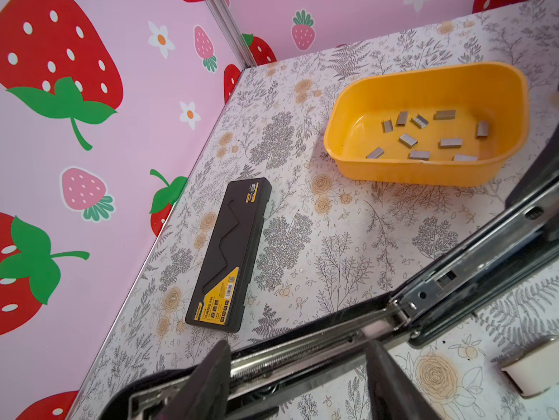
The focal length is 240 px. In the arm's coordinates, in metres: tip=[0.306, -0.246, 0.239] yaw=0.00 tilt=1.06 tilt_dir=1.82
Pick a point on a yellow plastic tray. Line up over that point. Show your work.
Yellow plastic tray: at (482, 90)
Going straight down, the gripper lands at: (379, 364)
Gap right in the picture ≈ 0.204 m
Gap up in the picture ≈ 0.313 m
Picture right, in the arm's axes = (cos(yaw), sin(yaw)) = (cos(0.00), sin(0.00)) = (1.000, 0.000)
Picture up, in the arm's axes = (-sin(yaw), cos(yaw)) = (0.000, 1.000)
Move = gap right · picture right + gap up · picture up = 0.204 · (1.000, 0.000) + 0.313 · (0.000, 1.000) = (0.204, 0.313) m
Goal = tip + move = (0.306, -0.246) + (0.204, 0.313) = (0.510, 0.067) m
Length of the move = √(0.204² + 0.313²) = 0.374 m
Lined up already (within 0.02 m)? 0.374 ≥ 0.02, so no
